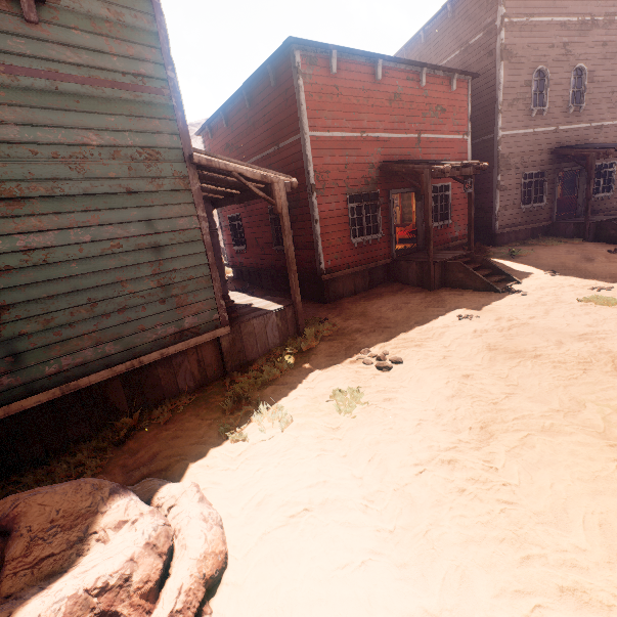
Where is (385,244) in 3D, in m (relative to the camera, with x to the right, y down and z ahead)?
(2.69, -2.26, 11.52)

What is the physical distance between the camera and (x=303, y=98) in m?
8.91

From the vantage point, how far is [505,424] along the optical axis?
4153 millimetres

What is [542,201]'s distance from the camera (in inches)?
604

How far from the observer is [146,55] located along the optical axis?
501cm

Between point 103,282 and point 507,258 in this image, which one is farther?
point 507,258

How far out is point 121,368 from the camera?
16.7 feet

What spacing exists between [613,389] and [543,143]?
14.5m

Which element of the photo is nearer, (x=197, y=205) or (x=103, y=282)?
(x=103, y=282)

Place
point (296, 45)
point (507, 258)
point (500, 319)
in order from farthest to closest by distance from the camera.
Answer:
point (507, 258) > point (296, 45) > point (500, 319)

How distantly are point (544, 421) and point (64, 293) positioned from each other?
6601 mm

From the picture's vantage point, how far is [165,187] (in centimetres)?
538

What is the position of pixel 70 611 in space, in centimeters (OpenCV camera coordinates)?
(-152, 193, 206)

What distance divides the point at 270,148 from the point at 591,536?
443 inches

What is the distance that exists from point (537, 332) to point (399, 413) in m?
3.85

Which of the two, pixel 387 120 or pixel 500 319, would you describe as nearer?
pixel 500 319

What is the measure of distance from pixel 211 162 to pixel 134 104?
1307 millimetres

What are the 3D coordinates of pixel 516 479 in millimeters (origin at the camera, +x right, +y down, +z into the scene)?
(2128, 1753, 3342)

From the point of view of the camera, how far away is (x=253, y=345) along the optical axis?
22.7 ft

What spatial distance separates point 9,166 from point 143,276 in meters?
2.04

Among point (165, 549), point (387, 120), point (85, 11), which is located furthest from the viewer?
point (387, 120)

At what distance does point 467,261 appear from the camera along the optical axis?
11.0 m

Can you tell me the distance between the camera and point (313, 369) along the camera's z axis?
6288 mm
